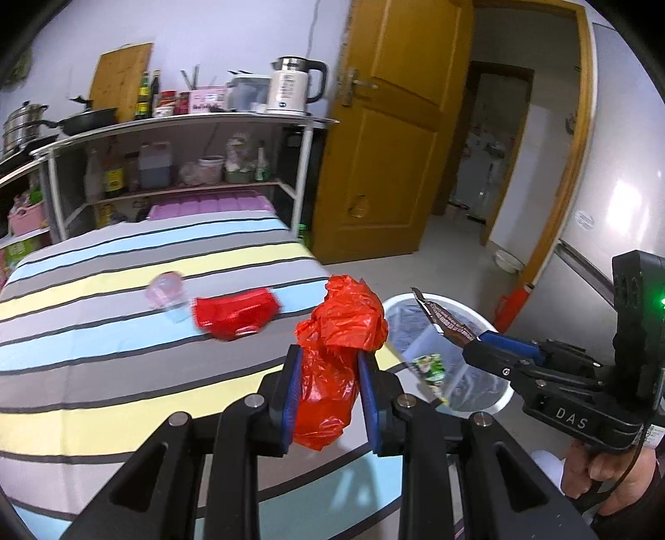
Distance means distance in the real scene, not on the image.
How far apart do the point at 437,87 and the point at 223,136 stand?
1142mm

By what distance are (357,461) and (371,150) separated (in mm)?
1195

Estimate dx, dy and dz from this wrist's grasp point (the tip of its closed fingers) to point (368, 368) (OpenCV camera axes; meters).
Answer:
(0.017, -0.001, -0.031)

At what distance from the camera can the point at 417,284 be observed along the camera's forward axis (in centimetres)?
136.6

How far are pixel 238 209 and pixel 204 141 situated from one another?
467 millimetres

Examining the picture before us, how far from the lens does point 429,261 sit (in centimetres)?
163.4

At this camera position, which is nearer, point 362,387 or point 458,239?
point 362,387

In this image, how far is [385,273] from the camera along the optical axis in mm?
1392

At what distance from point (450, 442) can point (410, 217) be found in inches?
60.71

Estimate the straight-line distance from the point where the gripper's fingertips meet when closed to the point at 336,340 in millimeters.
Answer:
14

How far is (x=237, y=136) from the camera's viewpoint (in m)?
0.868

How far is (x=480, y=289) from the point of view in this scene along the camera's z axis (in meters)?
1.479

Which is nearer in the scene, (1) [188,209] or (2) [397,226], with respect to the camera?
(1) [188,209]

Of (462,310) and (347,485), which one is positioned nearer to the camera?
(347,485)

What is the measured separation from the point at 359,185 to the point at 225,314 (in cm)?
107.9

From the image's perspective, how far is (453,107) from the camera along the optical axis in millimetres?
1084

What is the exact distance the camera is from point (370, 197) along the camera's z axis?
4.025 feet

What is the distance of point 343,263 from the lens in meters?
1.396

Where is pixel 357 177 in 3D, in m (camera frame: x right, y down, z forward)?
(0.133, -0.505, 1.119)

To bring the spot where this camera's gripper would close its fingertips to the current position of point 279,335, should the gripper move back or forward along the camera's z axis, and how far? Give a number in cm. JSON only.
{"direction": "forward", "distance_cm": 11.4}

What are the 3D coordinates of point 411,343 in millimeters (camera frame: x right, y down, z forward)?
(157, 110, 458)

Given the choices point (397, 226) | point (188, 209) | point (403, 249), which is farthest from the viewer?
point (403, 249)

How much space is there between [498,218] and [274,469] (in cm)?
263.8

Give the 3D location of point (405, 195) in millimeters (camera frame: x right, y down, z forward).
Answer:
(432, -505, 1329)

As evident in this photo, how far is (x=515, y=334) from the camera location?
59.7cm

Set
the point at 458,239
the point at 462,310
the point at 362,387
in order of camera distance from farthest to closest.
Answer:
the point at 458,239
the point at 462,310
the point at 362,387

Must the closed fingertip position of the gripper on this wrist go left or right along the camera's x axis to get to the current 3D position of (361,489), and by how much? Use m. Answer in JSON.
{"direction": "right", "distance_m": 0.023}
